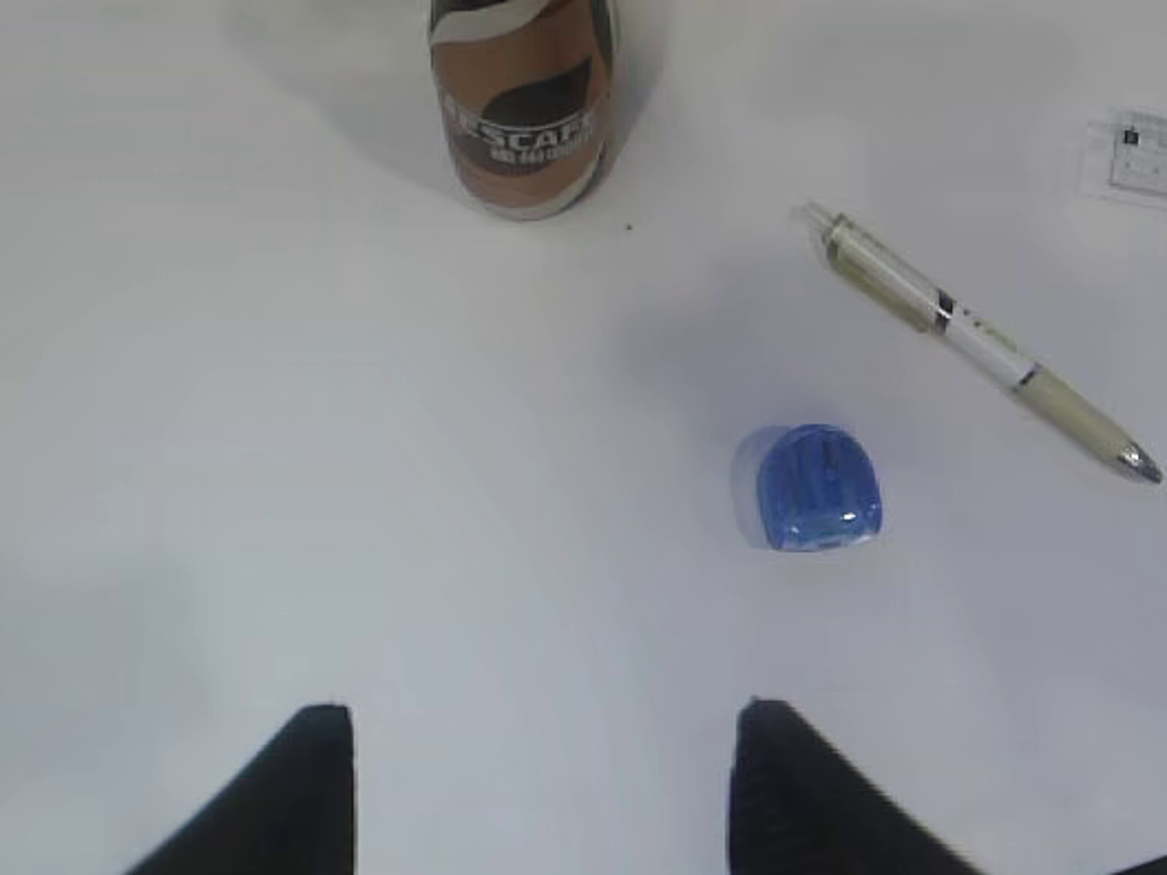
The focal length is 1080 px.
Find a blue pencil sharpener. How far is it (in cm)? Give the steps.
Pixel: (818, 491)
Edges: (805, 428), (829, 549)
Size in the image = √((829 - 805)² + (549 - 428)²) = 123 px
True size ≈ 4.0 cm
Depth = focal length × true size / size in the image = 1080 × 4.0 / 123 = 35.1 cm
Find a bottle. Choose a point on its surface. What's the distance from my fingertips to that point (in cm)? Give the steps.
Where the fingertips would meet: at (544, 782), depth ≈ 12.0 cm
Bottle: at (524, 67), depth ≈ 30.4 cm
Ahead = object depth - fingertip depth = 30.4 - 12.0 = 18.4 cm
Right of the fingertips ≈ -0.2 cm
Down from the fingertips ≈ -15.1 cm
Total distance = √(ahead² + right² + down²) = √(18.4² + (-0.2)² + (-15.1)²) = 23.8 cm
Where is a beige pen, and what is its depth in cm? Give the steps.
Pixel: (858, 255)
Edges: (800, 213), (1159, 482)
Size in the image = √((1159 - 800)² + (482 - 213)²) = 449 px
True size ≈ 15.0 cm
Depth = focal length × true size / size in the image = 1080 × 15.0 / 449 = 36.1 cm
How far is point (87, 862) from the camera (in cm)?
35.8
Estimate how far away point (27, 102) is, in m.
0.41
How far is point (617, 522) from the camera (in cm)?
37.2
